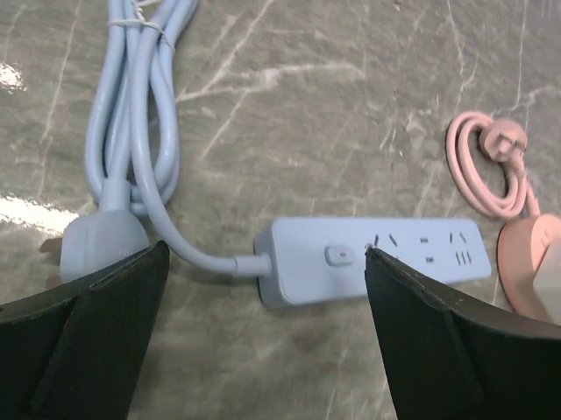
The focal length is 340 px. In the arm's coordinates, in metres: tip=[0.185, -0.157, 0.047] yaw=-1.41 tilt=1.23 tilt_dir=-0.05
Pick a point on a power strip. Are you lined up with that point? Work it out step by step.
Power strip: at (316, 253)
Where the gripper would land, going straight down: (247, 258)
Offset right in the picture ≈ 0.035 m
Offset up in the picture ≈ 0.004 m
Picture right, in the arm's axes = (cos(yaw), sin(yaw)) = (cos(-1.41), sin(-1.41)) = (0.160, -0.987)
Picture up, in the arm's axes = (-sin(yaw), cos(yaw)) = (0.987, 0.160)
Move = offset right × picture right + offset up × picture up = 0.035 × (0.160, -0.987) + 0.004 × (0.987, 0.160) = (0.010, -0.034) m
Target = tip + move = (0.185, -0.157) + (0.010, -0.034) = (0.195, -0.191) m
Length of the move = √(0.010² + (-0.034)²) = 0.035 m
Lined up (within 0.02 m)? 0.035 ≥ 0.02, so no
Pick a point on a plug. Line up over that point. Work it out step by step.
Plug: at (100, 238)
Where the gripper would land, going straight down: (247, 258)
Offset right in the picture ≈ -0.065 m
Offset up in the picture ≈ -0.001 m
Picture right, in the arm's axes = (cos(yaw), sin(yaw)) = (cos(-1.41), sin(-1.41)) = (0.160, -0.987)
Picture up, in the arm's axes = (-sin(yaw), cos(yaw)) = (0.987, 0.160)
Move = offset right × picture right + offset up × picture up = -0.065 × (0.160, -0.987) + (-0.001) × (0.987, 0.160) = (-0.011, 0.064) m
Target = tip + move = (0.185, -0.157) + (-0.011, 0.064) = (0.174, -0.093) m
Length of the move = √((-0.011)² + 0.064²) = 0.065 m
Lined up already (within 0.02 m)? 0.065 ≥ 0.02, so no
